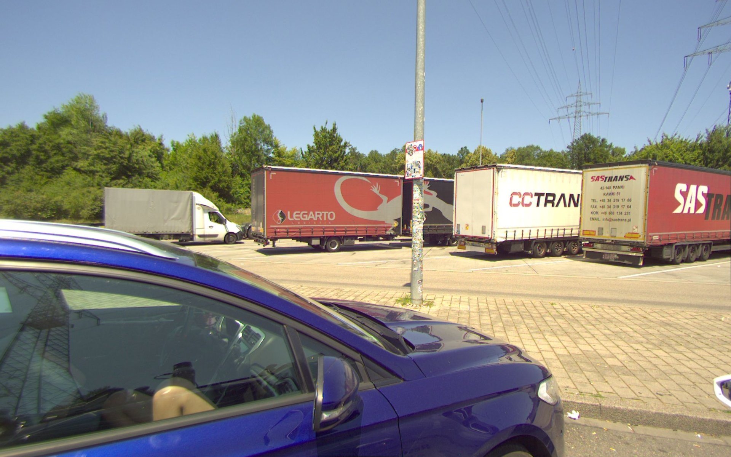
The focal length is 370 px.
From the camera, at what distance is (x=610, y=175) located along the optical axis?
15.2 m

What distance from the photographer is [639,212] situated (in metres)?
14.0

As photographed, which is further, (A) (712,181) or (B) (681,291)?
(A) (712,181)

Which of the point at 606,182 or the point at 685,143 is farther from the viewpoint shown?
the point at 685,143

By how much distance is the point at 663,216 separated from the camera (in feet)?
49.4

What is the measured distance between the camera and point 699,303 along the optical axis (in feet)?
24.9

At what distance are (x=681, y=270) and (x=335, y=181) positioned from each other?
14.5m

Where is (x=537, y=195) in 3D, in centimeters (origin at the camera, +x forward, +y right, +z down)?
(1720, 777, -156)

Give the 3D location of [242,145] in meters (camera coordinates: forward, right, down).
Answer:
(41.77, -14.04, -9.18)

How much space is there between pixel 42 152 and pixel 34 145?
1.14 metres

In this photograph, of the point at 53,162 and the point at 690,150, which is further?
the point at 53,162

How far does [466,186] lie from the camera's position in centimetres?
1706

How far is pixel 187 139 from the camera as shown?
43.7 m

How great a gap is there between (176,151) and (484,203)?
38.4 m

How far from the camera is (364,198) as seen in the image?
20.0 m

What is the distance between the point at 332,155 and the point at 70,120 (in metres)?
26.9

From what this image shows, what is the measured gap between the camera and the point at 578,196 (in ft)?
52.4

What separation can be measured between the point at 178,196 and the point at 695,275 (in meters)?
24.1

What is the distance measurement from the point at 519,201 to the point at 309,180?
978 cm

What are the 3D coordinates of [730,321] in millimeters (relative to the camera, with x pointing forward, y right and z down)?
(5596, 5400, 1288)

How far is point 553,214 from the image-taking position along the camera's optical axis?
17.9m

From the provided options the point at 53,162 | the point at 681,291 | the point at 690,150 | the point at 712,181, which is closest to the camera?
the point at 681,291

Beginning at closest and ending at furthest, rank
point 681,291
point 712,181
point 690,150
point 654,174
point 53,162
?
point 681,291 < point 654,174 < point 712,181 < point 690,150 < point 53,162
